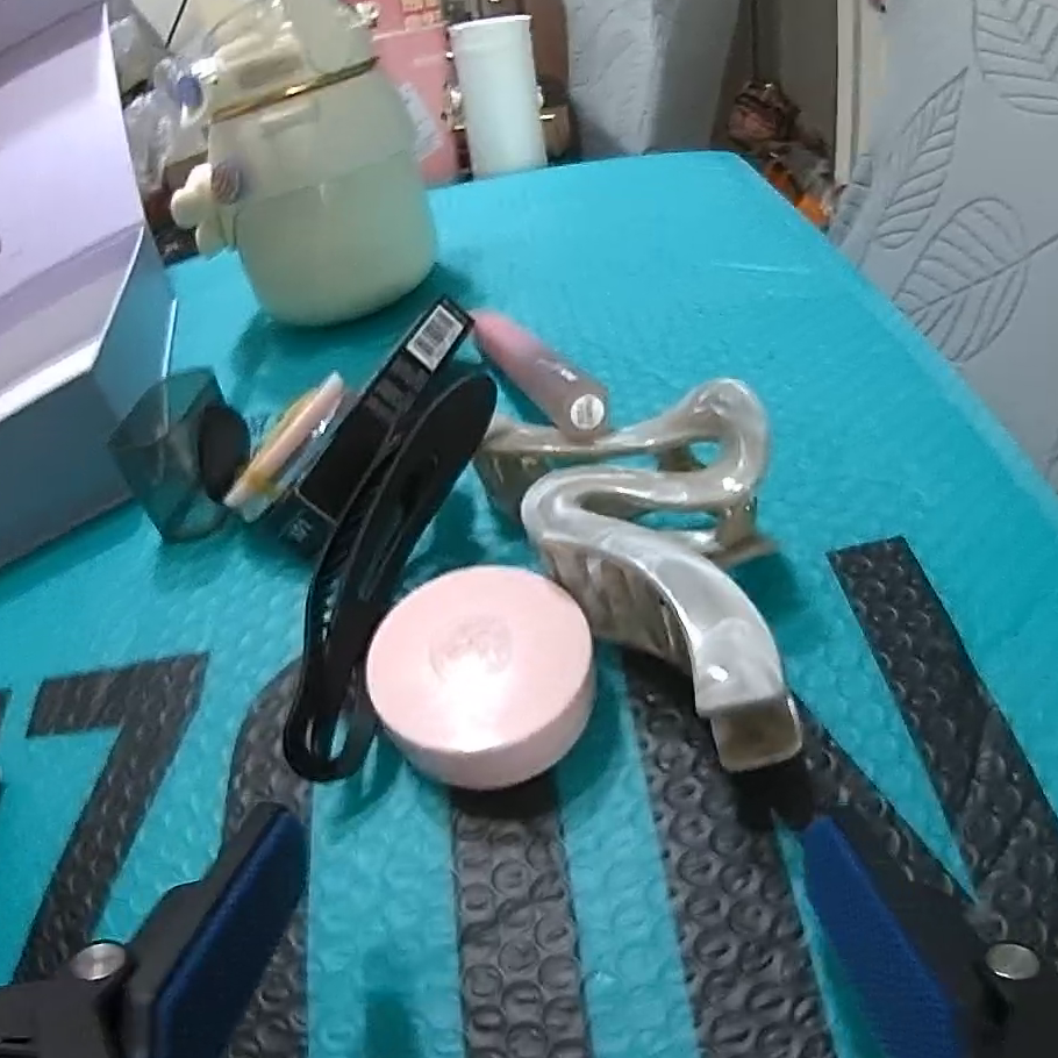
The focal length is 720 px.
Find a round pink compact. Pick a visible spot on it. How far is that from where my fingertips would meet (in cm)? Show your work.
Where the fingertips would meet: pixel (562, 808), depth ≈ 12.9 cm
Round pink compact: pixel (477, 670), depth ≈ 14.9 cm
Forward = object depth - fingertip depth = 14.9 - 12.9 = 2.0 cm
Right of the fingertips ≈ -1.8 cm
Down from the fingertips ≈ -2.4 cm
Straight-line distance = √(forward² + right² + down²) = √(2.0² + (-1.8)² + (-2.4)²) = 3.6 cm
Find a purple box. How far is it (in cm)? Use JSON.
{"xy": [24, 308], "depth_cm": 33.0}
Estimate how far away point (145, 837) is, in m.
0.15
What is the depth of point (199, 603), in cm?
20.2
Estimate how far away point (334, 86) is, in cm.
22.3
